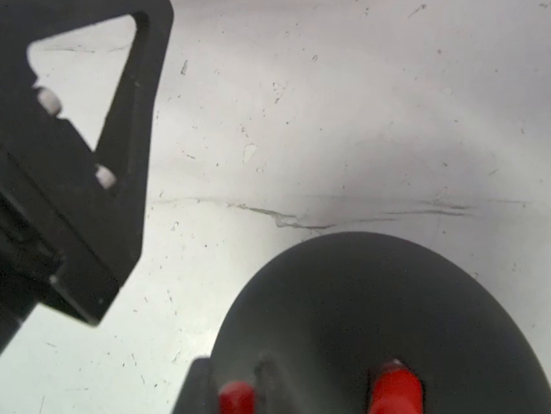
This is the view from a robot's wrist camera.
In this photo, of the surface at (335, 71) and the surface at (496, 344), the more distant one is the surface at (335, 71).
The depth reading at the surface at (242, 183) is 0.251m.
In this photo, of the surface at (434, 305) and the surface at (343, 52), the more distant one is the surface at (343, 52).
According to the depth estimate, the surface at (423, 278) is 0.148m from the camera.
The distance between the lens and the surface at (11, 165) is 0.078m.
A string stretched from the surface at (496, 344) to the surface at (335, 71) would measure 0.146m.
